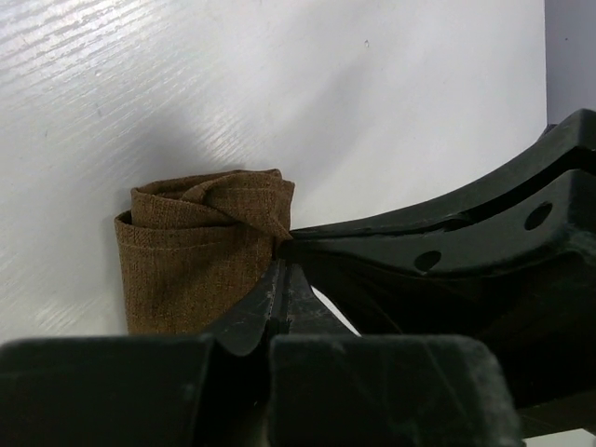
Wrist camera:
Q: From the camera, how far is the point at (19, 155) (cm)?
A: 13.1 centimeters
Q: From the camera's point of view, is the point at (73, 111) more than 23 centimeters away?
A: no
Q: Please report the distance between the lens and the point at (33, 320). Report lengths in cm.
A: 14.5 centimeters
